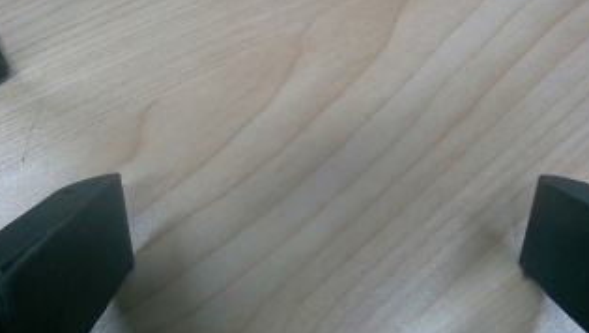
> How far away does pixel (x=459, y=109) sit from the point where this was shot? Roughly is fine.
13 cm.
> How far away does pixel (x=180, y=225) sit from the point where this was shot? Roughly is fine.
11 cm.
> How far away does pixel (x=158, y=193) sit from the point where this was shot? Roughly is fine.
12 cm.
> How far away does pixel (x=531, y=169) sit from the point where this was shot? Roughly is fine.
12 cm.
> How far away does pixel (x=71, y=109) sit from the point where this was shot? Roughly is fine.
13 cm.
